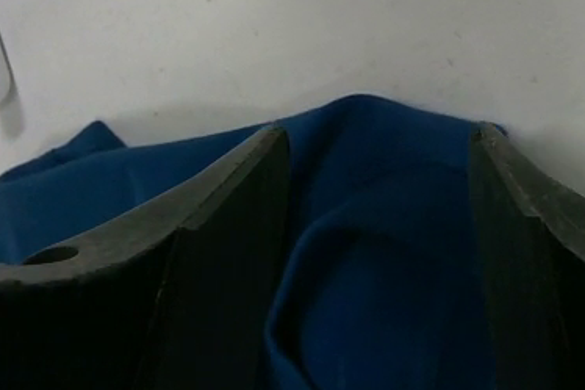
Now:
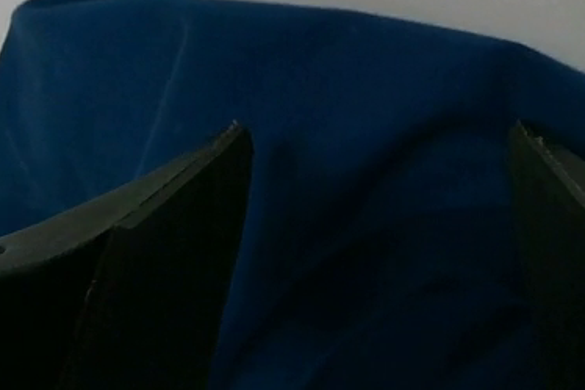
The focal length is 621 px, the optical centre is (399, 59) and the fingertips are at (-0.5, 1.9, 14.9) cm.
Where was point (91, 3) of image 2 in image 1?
[54, 169]
